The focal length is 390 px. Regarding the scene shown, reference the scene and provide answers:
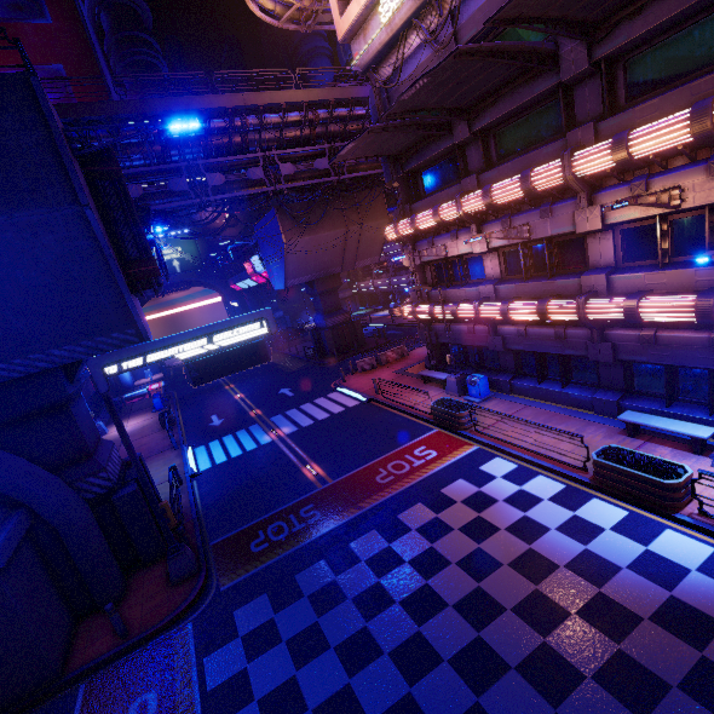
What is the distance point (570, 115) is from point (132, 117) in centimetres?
2214

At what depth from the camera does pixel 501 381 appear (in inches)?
755

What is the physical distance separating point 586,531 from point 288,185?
26.2 meters

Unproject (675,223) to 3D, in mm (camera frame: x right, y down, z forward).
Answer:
(9606, -4006, 11861)

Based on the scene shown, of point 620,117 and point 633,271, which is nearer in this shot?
point 620,117

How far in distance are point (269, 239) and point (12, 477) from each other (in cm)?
2735

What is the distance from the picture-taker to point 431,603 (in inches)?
360

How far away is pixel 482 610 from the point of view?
8.64 m

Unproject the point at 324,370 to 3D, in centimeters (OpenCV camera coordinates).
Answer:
(-278, 126, 3359)

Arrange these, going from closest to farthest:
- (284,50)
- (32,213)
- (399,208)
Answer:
(32,213), (399,208), (284,50)

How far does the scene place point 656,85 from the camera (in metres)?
11.3

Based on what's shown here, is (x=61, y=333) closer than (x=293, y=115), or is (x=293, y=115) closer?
(x=61, y=333)

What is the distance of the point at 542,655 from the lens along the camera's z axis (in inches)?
292

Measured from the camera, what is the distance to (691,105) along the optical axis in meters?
10.2

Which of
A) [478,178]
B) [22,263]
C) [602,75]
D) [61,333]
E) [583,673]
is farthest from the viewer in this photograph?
[478,178]

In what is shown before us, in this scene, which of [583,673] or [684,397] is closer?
[583,673]

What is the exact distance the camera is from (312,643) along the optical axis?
8871mm

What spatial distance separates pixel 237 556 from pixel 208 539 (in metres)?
1.98

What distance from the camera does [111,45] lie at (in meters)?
48.9

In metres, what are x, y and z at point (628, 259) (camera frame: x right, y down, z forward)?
(9.21, -3.28, 13.30)

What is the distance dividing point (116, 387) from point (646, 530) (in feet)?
177

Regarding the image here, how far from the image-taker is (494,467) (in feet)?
45.3

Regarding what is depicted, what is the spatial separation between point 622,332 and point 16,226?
57.4 feet
